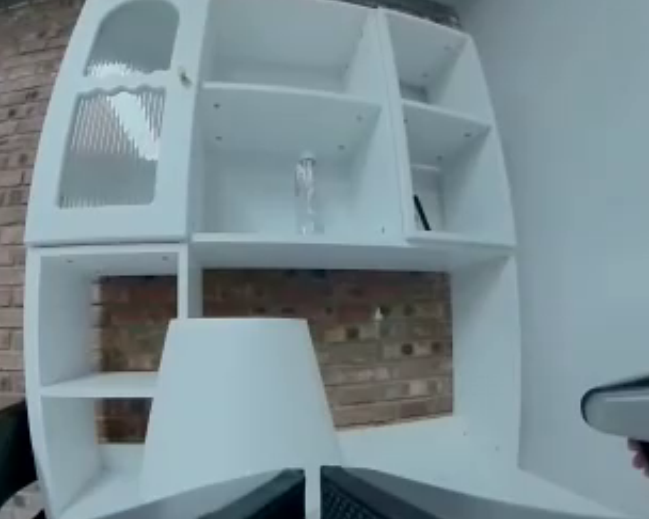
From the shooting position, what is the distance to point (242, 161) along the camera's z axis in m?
0.812

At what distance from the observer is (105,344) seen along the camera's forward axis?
69.1 centimetres

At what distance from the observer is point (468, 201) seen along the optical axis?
32.70 inches

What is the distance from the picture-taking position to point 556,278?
0.892 metres

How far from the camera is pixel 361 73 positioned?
79.2 centimetres

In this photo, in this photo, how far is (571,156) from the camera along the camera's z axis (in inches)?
33.04

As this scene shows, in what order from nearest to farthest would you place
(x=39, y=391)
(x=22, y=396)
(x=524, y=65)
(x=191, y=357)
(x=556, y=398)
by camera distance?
(x=191, y=357) < (x=39, y=391) < (x=22, y=396) < (x=556, y=398) < (x=524, y=65)

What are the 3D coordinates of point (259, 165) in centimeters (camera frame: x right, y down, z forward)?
(-16.7, -24.8, 82.4)

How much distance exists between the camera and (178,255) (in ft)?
1.688

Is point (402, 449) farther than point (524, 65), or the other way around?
point (524, 65)

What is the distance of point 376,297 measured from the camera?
911 mm

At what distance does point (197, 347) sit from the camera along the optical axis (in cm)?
24.8

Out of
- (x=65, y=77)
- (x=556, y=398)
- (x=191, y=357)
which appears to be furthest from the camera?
(x=556, y=398)

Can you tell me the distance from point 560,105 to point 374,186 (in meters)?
0.706

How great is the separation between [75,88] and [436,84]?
964 mm

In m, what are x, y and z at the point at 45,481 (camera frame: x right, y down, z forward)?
(-0.479, 0.370, 0.359)

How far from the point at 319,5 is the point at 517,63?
744 millimetres

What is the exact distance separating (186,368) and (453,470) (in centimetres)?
70.5

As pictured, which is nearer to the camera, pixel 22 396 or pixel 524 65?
pixel 22 396

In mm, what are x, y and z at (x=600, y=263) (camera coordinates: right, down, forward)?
(764, -9, 750)

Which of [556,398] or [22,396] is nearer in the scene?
[22,396]

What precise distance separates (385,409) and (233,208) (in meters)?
0.690

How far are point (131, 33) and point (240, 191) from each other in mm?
440
